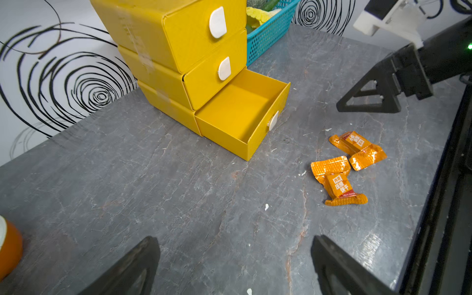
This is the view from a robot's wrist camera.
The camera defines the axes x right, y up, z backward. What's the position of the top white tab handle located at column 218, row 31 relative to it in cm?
(-2.5, 18.2, -27.3)

